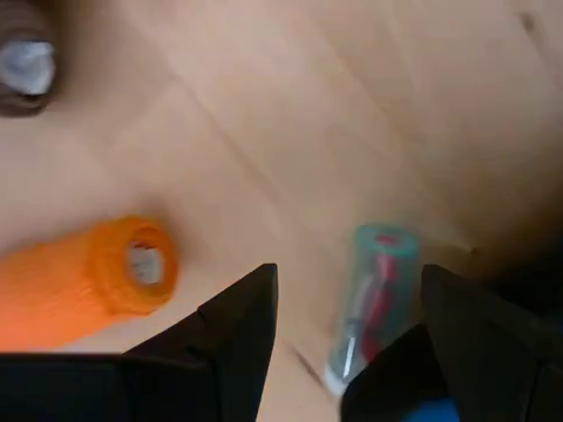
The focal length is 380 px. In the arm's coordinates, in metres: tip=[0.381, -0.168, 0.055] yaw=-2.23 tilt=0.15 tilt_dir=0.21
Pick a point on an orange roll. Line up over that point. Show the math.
Orange roll: at (62, 281)
Going straight down, the gripper lands at: (349, 241)
Offset right in the picture ≈ -0.091 m
Offset up in the picture ≈ -0.006 m
Picture right, in the arm's axes = (cos(yaw), sin(yaw)) = (cos(-2.23), sin(-2.23)) = (-0.612, -0.790)
Picture up, in the arm's axes = (-sin(yaw), cos(yaw)) = (0.790, -0.612)
Move = offset right × picture right + offset up × picture up = -0.091 × (-0.612, -0.790) + (-0.006) × (0.790, -0.612) = (0.051, 0.076) m
Goal = tip + move = (0.381, -0.168) + (0.051, 0.076) = (0.432, -0.092) m
Distance to move = √(0.051² + 0.076²) = 0.092 m
Lined up to begin with (within 0.02 m)? 0.092 ≥ 0.02, so no
